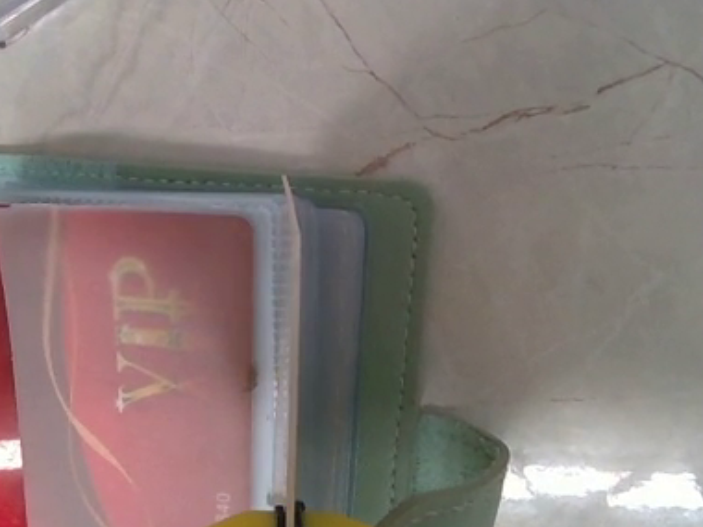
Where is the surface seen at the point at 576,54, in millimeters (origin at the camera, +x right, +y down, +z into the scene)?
(34, -32, 116)

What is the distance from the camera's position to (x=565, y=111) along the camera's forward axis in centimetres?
11.8

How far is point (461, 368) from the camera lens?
12.9cm

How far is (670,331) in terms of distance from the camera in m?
0.12

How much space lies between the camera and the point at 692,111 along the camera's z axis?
114mm

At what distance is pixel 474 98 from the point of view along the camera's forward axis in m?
0.12

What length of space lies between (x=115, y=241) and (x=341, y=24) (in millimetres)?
53

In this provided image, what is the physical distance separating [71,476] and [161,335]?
3.7 cm

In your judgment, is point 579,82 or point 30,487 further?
point 30,487

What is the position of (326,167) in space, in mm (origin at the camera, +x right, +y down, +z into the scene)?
(-5, -17, 128)

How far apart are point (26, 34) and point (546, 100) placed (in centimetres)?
9.6

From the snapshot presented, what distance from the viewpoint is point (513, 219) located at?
122 mm

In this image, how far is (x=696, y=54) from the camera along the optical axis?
112mm

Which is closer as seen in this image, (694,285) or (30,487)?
(694,285)

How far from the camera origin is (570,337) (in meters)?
0.12

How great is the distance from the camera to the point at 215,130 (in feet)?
0.43

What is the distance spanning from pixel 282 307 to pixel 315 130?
3.1cm

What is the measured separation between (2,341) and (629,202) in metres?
0.11

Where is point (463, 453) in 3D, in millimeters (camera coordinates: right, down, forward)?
(20, 34, 131)

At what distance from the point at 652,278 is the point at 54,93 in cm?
11.2
